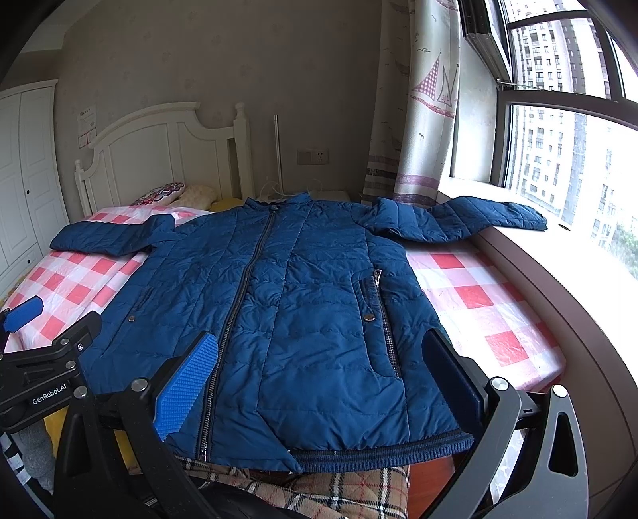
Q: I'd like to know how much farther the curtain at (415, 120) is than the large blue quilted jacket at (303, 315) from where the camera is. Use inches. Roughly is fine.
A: 10
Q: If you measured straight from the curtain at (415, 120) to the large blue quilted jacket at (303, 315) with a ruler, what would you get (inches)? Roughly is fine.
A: 23
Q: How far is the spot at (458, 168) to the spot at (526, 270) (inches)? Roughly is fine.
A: 27
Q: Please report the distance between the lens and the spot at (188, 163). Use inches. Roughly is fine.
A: 48
